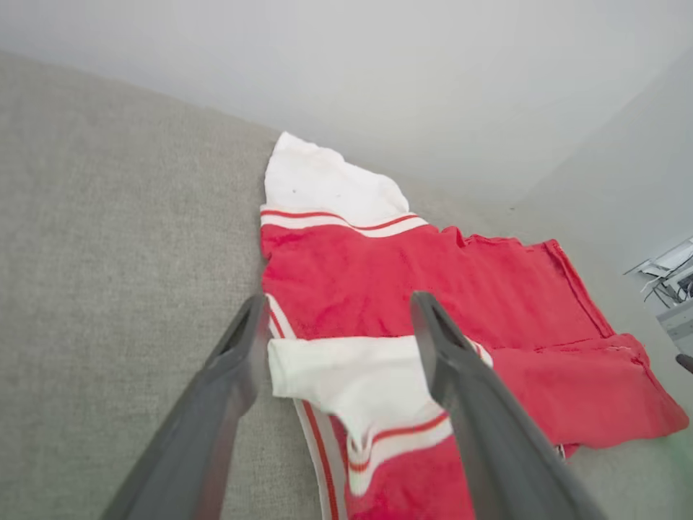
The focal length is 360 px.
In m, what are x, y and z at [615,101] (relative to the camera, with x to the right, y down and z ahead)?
(0.489, -0.289, 0.630)

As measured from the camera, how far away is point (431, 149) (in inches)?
24.53

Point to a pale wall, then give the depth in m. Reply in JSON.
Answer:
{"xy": [388, 71], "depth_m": 0.486}

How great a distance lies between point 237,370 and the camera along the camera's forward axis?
7.9cm

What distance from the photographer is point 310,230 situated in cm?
25.1

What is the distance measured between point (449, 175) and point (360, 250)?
1.622 ft

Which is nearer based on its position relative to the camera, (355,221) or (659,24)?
(355,221)

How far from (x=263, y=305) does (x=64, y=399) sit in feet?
0.376

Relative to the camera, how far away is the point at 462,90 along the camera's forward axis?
0.538 metres

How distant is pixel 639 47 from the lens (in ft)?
1.779

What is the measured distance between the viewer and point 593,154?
739 mm

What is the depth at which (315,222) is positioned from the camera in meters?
0.259

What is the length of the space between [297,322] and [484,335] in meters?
0.160

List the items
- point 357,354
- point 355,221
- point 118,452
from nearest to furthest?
1. point 118,452
2. point 357,354
3. point 355,221

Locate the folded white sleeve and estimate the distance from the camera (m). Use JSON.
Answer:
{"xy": [344, 375], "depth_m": 0.187}

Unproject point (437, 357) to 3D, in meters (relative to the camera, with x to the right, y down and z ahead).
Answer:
(0.020, 0.022, 0.081)

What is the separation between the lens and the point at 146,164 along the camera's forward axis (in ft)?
0.789

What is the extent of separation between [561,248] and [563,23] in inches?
12.66

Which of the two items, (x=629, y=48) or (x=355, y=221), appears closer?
(x=355, y=221)
